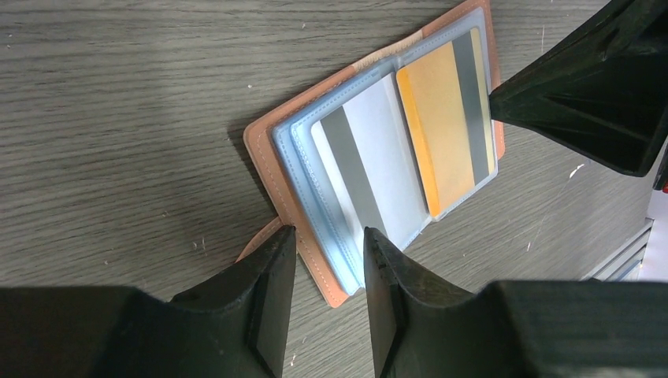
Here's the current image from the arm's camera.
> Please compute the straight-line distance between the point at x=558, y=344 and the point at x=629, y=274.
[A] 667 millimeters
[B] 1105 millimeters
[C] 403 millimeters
A
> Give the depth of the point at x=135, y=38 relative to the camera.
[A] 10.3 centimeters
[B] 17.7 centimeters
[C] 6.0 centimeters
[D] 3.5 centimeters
A
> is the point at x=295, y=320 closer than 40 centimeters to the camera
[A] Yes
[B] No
A
